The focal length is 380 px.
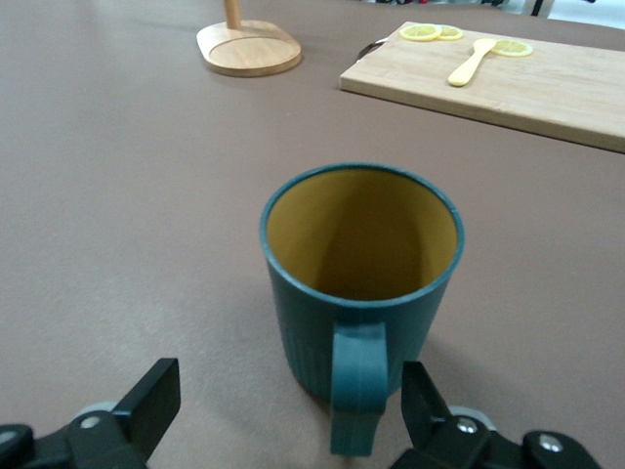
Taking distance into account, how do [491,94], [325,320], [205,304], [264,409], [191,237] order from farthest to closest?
[491,94] > [191,237] > [205,304] > [264,409] > [325,320]

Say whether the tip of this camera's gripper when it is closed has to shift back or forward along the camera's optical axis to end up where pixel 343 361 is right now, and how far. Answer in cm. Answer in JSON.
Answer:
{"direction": "back", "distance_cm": 4.3}

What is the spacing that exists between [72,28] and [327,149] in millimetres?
600

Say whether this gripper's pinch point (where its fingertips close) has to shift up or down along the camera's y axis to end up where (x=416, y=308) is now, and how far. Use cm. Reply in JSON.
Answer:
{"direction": "up", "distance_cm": 3.8}

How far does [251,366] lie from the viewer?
0.691ft

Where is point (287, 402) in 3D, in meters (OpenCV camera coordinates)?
(-0.015, 0.085, 0.196)

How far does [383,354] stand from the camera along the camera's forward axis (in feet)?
0.40

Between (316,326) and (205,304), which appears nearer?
(316,326)

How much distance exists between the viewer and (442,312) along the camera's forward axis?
0.23m

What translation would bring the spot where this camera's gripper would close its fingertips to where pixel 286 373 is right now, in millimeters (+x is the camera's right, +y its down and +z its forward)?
(-6, 12, 43)

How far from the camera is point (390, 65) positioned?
0.47 metres

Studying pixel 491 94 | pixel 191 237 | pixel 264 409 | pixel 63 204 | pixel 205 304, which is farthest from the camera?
pixel 491 94

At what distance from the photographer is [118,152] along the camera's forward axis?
371 mm

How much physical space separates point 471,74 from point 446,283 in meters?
0.38

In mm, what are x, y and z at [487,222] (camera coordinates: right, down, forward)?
(132, -13, 290)

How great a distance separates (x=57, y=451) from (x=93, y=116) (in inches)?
16.69

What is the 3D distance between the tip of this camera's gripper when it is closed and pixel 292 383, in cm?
4.3

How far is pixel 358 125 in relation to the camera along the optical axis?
0.40 m

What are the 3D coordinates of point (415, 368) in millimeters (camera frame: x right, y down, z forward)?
(37, 48, 139)

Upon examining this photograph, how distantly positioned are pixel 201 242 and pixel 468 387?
0.654ft

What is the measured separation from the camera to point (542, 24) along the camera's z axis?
0.58 m

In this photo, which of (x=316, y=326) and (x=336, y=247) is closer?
(x=316, y=326)

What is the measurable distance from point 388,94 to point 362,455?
15.02 inches

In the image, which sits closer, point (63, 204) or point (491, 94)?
point (63, 204)

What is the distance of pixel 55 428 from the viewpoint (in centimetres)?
18.9

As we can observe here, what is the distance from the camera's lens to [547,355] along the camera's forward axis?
0.695 ft

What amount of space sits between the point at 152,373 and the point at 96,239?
0.19 m
